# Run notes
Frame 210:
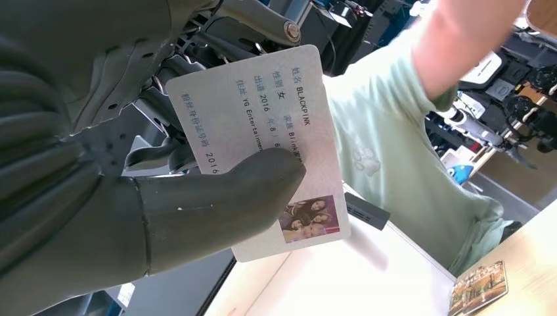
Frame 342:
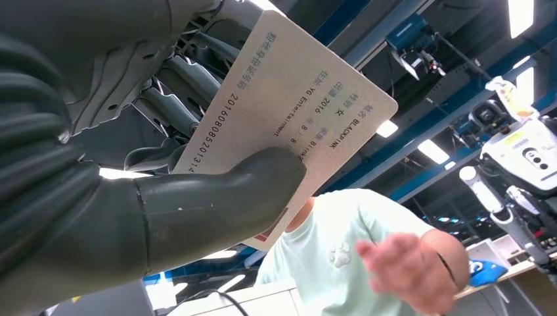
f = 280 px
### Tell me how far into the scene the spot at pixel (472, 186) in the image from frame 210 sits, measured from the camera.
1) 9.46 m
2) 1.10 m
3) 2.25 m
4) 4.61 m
3) 2.25 m

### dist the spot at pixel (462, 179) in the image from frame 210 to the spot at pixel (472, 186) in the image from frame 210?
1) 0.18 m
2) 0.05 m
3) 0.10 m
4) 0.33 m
3) 0.10 m

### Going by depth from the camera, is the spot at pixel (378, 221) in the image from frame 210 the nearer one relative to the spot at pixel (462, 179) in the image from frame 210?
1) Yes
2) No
1) Yes

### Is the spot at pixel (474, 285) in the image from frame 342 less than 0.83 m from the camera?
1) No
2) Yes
1) No

